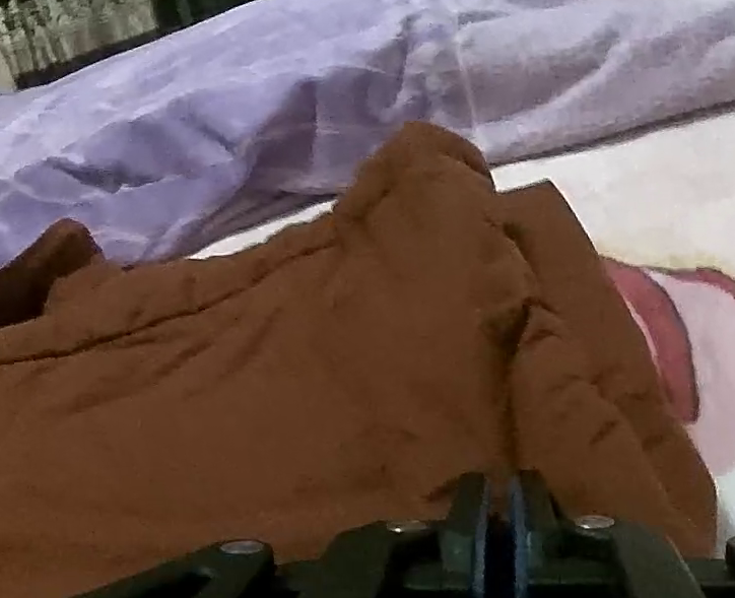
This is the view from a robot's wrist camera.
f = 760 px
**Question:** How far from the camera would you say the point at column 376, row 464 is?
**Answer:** Roughly 15.9 cm.

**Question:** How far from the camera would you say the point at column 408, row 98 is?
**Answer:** Roughly 41.4 cm.

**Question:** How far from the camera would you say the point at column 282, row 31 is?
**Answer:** Roughly 56.8 cm.

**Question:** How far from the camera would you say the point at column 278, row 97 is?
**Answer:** Roughly 42.5 cm.

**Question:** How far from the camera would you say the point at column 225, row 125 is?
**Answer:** Roughly 43.9 cm.

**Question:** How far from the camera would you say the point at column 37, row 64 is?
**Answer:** Roughly 207.9 cm.

